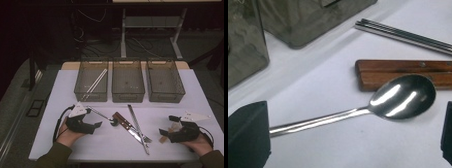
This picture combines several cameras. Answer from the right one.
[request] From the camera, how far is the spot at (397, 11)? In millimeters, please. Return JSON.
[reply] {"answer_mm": 293}
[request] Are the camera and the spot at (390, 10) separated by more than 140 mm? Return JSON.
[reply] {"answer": true}
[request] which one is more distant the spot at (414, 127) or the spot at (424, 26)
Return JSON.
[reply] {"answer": "spot at (424, 26)"}
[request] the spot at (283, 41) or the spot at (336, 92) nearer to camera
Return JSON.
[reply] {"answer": "spot at (336, 92)"}
